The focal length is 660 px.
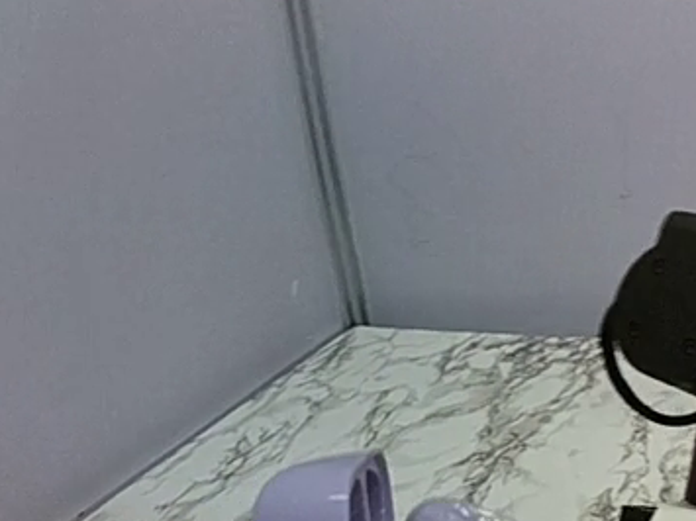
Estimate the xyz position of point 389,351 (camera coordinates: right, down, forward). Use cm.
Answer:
(5.6, 12.5, 90.1)

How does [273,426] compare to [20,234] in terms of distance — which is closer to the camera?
[20,234]

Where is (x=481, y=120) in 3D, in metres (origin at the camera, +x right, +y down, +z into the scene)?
(0.174, -0.188, 0.857)

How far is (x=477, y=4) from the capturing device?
2.643ft

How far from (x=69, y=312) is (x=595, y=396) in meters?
0.58

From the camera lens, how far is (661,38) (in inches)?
26.66

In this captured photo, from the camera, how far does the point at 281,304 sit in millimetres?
964

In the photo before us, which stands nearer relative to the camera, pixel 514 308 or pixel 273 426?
pixel 273 426

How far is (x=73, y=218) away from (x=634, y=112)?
66.0cm

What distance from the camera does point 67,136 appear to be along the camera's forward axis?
27.20 inches

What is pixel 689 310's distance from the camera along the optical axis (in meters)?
0.22

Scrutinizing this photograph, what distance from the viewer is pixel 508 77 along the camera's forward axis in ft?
2.66

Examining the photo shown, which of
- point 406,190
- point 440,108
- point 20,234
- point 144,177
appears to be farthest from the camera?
point 406,190

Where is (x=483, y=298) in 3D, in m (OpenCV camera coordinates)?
(0.196, 0.055, 0.945)

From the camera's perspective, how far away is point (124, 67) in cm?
74.6

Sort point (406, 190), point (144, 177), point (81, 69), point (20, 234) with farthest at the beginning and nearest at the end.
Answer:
point (406, 190) → point (144, 177) → point (81, 69) → point (20, 234)

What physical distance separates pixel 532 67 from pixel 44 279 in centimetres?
62.8

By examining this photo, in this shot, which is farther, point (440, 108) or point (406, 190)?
point (406, 190)

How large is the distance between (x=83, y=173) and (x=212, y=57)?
0.25m

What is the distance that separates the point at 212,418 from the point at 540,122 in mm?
575

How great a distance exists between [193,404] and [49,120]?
15.41 inches

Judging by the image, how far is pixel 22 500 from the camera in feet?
2.05

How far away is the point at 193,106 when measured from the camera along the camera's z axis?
2.738 feet
